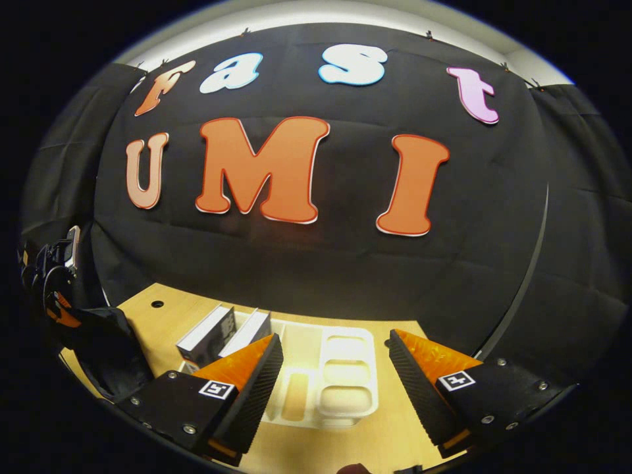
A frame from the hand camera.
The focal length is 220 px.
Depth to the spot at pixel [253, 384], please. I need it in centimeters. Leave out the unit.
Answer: 7.7
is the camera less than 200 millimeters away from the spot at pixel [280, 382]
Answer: no
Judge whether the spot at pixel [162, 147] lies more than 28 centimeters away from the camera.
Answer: yes
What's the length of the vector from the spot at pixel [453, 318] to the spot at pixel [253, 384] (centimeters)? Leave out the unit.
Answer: 89.0
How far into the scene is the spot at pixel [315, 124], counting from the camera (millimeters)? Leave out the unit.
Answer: 463
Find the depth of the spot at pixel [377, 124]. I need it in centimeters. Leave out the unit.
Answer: 45.3
